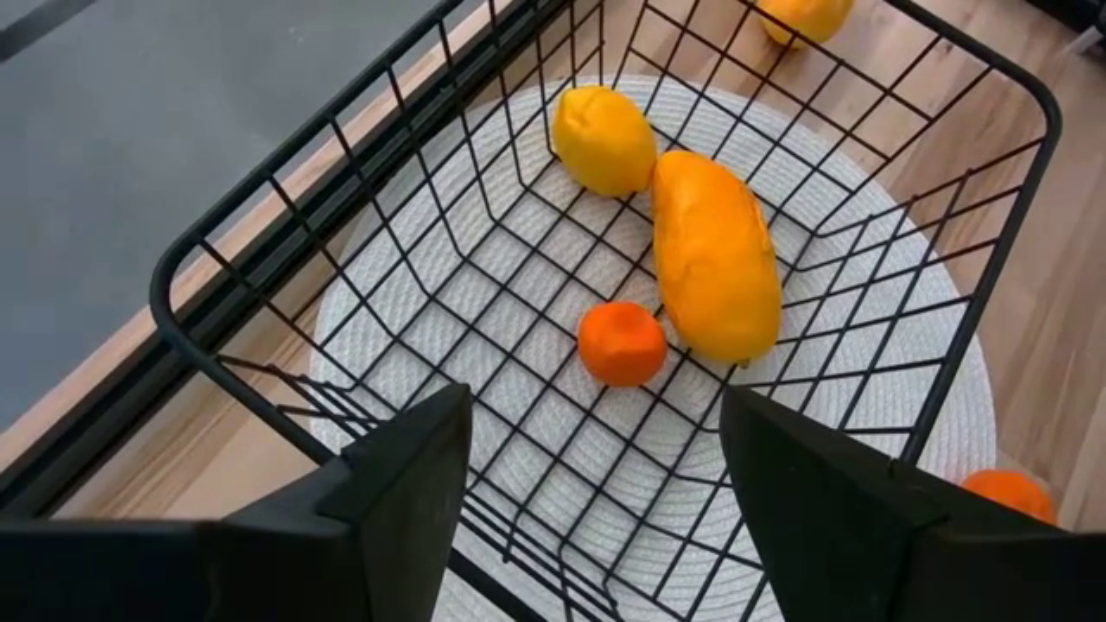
Input: Name the smaller of the two real objects: the small orange located at (x=622, y=342) or the lemon located at (x=603, y=139).
Output: small orange
Input: Which direction in the image, down or up, should the lemon located at (x=603, y=139) be moved toward the small orange located at (x=622, y=342)?
Output: down
Input: Image-space vertical direction needed to move the lemon located at (x=603, y=139) onto the mango located at (x=712, y=253): up or down?
Output: down
